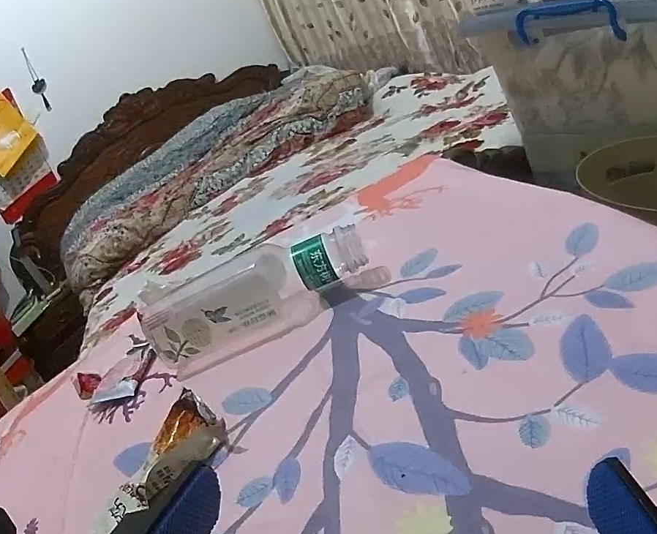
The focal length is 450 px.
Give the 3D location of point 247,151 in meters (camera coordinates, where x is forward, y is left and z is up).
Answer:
(1.651, 0.311, 0.440)

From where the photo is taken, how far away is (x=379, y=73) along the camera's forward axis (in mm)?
1740

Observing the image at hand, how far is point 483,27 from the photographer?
563 mm

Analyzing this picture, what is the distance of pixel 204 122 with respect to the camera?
7.231 feet

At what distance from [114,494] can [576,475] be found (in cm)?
30.8

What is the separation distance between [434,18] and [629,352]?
1.65 meters

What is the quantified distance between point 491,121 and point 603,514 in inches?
39.01

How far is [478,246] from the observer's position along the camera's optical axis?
35.5cm

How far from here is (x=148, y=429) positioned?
13.08 inches

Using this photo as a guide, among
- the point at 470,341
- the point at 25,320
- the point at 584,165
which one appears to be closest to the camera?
the point at 470,341

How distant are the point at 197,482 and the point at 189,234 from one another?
127.6 centimetres

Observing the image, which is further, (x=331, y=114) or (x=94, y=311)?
(x=331, y=114)

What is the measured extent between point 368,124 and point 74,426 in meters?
1.34

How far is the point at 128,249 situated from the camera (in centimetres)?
144.6

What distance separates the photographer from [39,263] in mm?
2104

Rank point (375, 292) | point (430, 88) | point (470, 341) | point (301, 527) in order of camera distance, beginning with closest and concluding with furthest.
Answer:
point (301, 527) < point (470, 341) < point (375, 292) < point (430, 88)

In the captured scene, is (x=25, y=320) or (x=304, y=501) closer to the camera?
(x=304, y=501)

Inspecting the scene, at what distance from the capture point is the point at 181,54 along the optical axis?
7.509ft

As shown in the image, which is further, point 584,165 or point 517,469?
point 584,165

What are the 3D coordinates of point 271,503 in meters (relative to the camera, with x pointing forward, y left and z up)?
(0.216, 0.034, -0.123)

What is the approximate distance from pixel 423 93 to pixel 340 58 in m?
0.78

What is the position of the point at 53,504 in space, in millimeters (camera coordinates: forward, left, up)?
(303, 255, -189)

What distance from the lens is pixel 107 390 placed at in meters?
0.41
